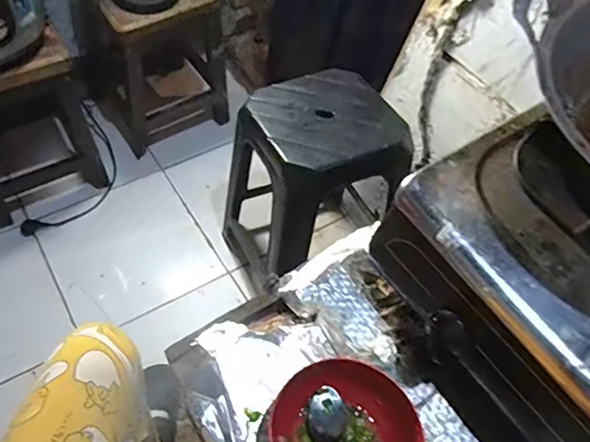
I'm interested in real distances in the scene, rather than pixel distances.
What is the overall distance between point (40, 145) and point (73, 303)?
504 millimetres

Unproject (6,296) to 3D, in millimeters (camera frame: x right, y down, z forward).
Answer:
(-760, 199, 1219)

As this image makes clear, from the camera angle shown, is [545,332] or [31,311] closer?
[545,332]

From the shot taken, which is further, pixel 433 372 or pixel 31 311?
pixel 31 311

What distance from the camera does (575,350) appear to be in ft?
1.444

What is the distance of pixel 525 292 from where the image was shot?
1.517ft

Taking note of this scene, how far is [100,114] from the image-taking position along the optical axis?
1453 mm

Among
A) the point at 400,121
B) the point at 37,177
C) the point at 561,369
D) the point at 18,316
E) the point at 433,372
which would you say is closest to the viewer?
the point at 561,369

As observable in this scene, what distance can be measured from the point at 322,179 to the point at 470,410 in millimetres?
512

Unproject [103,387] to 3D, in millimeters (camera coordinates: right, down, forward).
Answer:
(-227, 197, 559)

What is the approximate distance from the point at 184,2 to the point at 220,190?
0.493 m

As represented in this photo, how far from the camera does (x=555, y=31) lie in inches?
18.93

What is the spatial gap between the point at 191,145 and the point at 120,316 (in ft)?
1.954

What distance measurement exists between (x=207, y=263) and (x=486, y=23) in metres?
0.808

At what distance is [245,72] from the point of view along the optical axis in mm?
1824

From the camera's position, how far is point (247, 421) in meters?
0.519

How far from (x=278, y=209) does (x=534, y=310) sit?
0.593 meters

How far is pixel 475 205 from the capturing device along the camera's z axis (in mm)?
514

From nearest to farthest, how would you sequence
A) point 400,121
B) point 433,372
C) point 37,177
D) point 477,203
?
point 477,203 → point 433,372 → point 400,121 → point 37,177

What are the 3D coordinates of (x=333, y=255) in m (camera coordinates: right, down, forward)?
(0.044, 0.045, 0.654)

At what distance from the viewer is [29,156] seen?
4.566 ft

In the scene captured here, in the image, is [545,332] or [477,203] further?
[477,203]

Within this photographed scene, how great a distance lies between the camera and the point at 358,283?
0.635 meters
